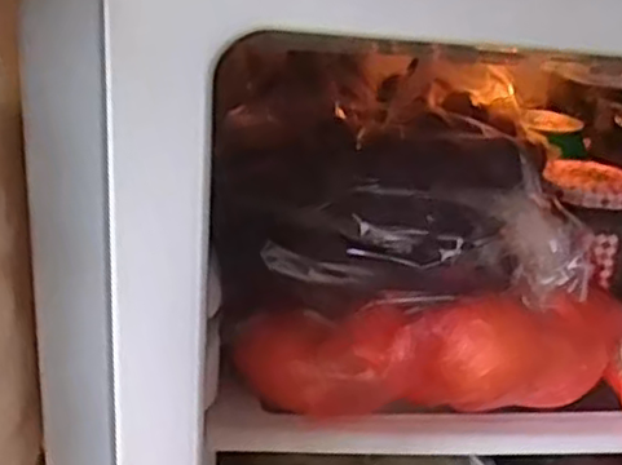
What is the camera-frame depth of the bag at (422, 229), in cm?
40.8
